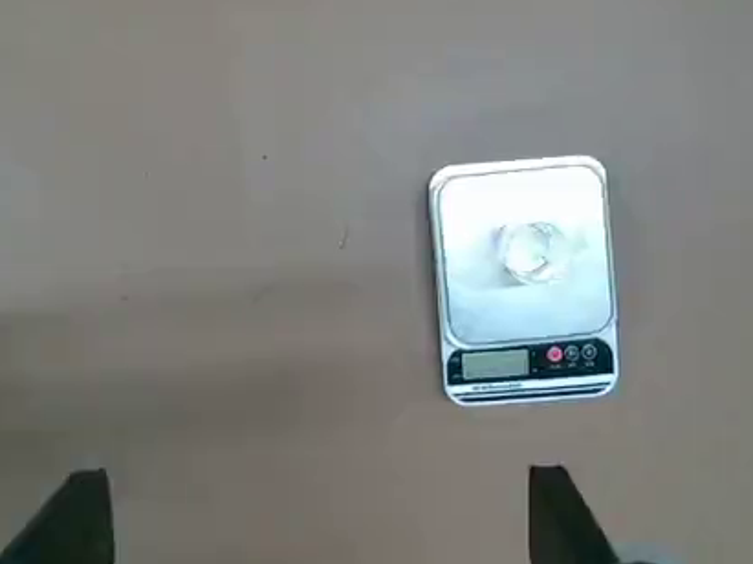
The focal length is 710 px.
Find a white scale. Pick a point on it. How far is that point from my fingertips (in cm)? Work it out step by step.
Where the fingertips would meet: at (326, 471), depth ≈ 15.6 cm
White scale: at (519, 227), depth ≈ 58.0 cm
Ahead = object depth − fingertip depth = 58.0 − 15.6 = 42.4 cm
Right of the fingertips ≈ 13.4 cm
Down from the fingertips ≈ -5.1 cm
Straight-line distance = √(ahead² + right² + down²) = √(42.4² + 13.4² + (-5.1)²) = 44.8 cm
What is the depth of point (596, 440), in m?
0.61
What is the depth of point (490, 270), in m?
0.58
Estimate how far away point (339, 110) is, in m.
0.61
